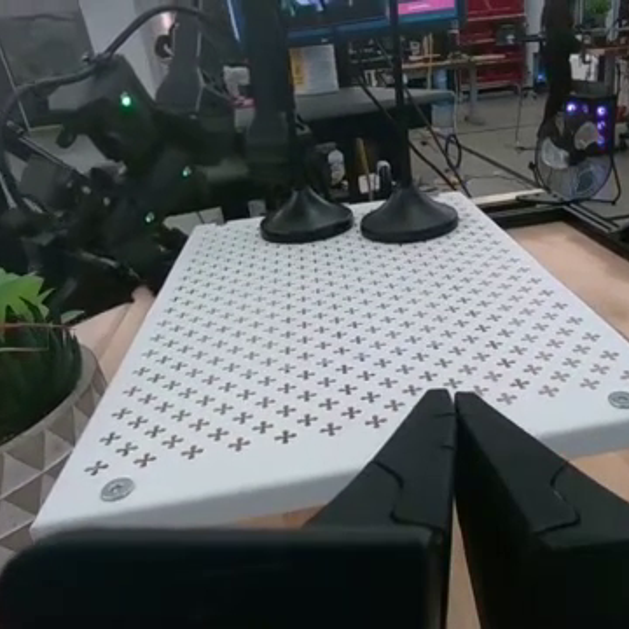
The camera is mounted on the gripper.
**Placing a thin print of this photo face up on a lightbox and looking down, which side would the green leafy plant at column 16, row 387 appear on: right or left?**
left

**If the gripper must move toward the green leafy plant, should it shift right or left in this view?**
left

